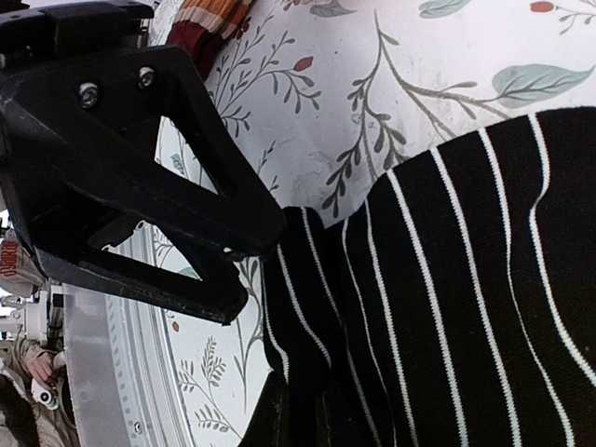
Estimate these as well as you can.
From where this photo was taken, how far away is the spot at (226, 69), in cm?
17.7 cm
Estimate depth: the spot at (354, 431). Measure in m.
0.060 m
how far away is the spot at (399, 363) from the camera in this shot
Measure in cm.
7.3 cm
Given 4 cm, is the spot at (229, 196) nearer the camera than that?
no
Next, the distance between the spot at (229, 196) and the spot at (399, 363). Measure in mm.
63 mm
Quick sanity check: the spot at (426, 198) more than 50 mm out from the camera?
yes
